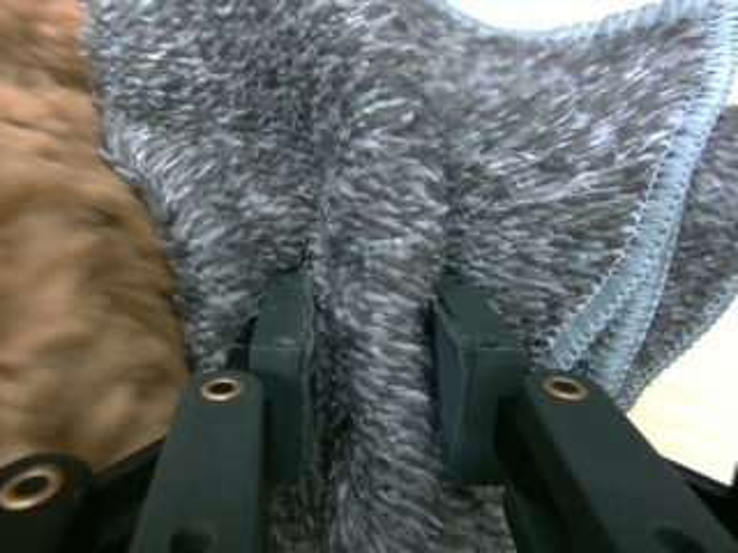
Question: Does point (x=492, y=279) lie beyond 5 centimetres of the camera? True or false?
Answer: True.

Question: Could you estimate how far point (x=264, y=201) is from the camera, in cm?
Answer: About 10.5 centimetres.

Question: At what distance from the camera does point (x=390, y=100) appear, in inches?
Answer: About 3.6 inches.

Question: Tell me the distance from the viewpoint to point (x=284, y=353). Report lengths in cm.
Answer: About 7.4 centimetres.

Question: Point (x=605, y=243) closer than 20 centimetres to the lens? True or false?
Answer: True.

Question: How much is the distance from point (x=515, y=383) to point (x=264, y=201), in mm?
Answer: About 61 millimetres.

